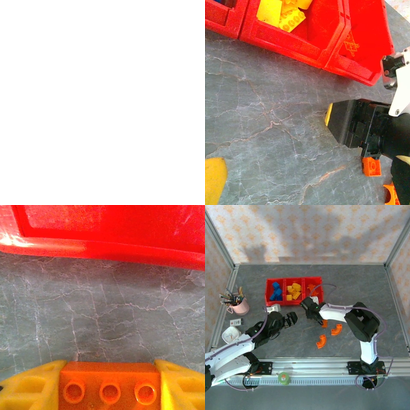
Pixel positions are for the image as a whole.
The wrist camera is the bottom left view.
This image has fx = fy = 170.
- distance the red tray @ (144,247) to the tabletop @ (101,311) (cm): 4.6
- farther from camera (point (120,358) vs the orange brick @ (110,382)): point (120,358)
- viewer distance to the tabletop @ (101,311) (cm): 9.9
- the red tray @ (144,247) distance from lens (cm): 6.6
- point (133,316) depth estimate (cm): 9.8
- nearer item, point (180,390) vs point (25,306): point (180,390)
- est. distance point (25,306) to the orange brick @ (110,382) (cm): 6.5
